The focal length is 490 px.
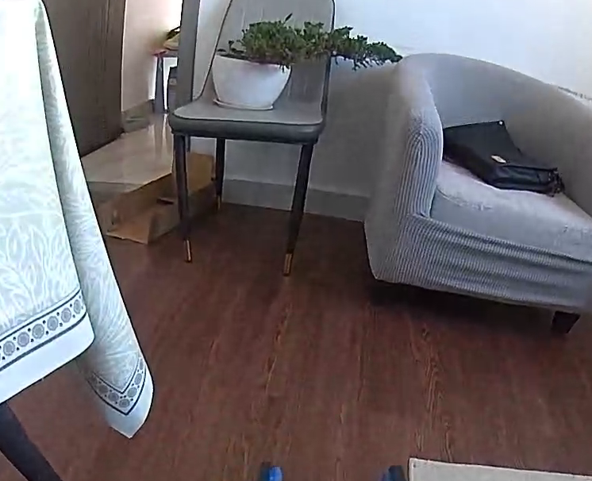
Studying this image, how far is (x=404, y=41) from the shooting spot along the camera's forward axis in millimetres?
1519

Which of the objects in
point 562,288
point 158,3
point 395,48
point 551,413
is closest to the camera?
point 551,413

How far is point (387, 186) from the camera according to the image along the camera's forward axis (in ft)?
3.74

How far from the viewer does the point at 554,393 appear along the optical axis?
1.03m

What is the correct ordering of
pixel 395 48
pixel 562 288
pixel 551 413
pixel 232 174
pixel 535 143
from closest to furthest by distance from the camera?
1. pixel 551 413
2. pixel 562 288
3. pixel 535 143
4. pixel 395 48
5. pixel 232 174

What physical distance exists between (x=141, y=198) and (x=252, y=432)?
1.06m

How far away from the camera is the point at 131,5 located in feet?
8.00

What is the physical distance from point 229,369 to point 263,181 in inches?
36.45

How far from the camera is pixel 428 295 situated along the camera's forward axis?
1.37 metres

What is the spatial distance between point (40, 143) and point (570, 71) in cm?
169.0

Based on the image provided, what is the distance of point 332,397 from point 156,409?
36.0 cm

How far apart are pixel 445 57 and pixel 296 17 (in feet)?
1.56

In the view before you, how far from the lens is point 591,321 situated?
4.471 ft

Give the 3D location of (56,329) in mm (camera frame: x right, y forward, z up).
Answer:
(-188, 344, -60)

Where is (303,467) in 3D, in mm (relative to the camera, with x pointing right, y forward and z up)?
(10, 788, -395)

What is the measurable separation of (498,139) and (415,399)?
859 millimetres

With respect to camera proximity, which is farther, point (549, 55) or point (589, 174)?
point (549, 55)

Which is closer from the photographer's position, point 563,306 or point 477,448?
point 477,448

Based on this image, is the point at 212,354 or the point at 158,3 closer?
the point at 212,354

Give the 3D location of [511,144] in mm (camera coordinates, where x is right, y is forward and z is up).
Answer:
(647, 1387, 322)

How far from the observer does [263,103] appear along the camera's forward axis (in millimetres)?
1359

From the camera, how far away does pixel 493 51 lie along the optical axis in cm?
148.0

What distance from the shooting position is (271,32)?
1.21 metres
